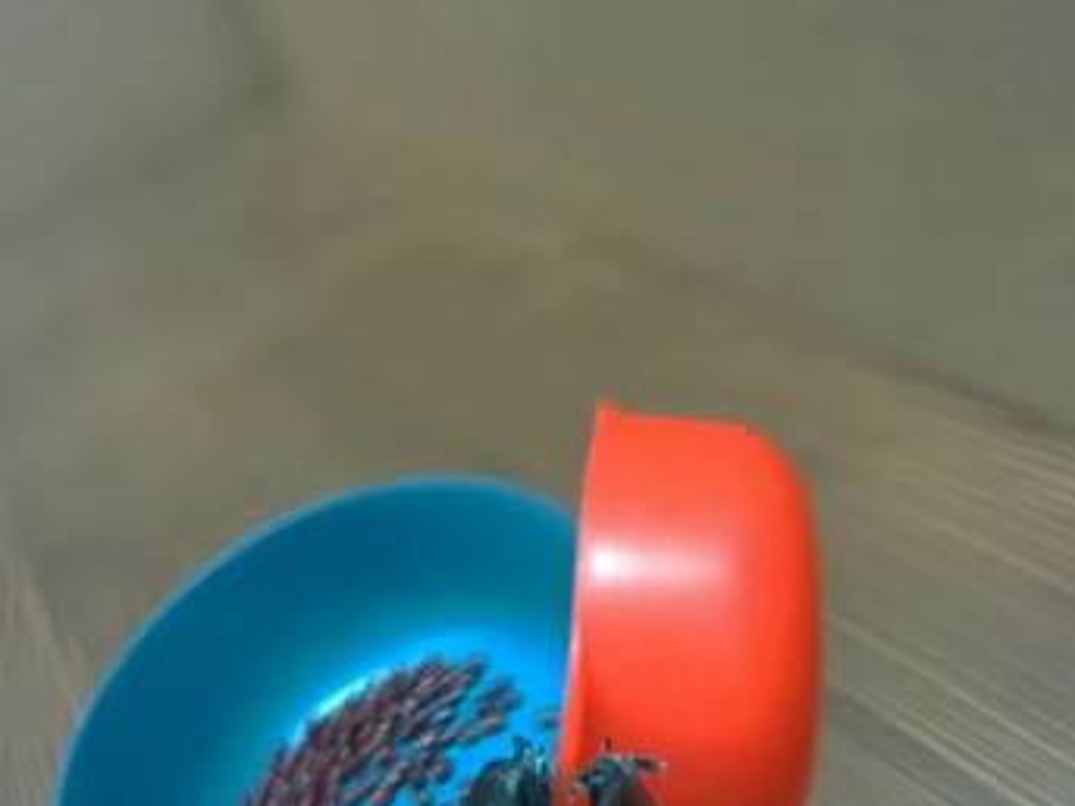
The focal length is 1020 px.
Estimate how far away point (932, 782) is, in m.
0.327
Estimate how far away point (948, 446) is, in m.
0.435
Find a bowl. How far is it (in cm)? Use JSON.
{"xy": [418, 569], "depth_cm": 35.1}
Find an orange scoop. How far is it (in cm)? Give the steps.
Location: (697, 553)
Endpoints: (571, 667), (817, 691)
Size in pixels = sqrt((817 - 571)^2 + (691 - 667)^2) = 247 px
True size: about 3.0 cm
Depth = focal length * true size / size in pixels = 1020 * 3.0 / 247 = 12.4 cm
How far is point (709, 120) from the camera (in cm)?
49.7
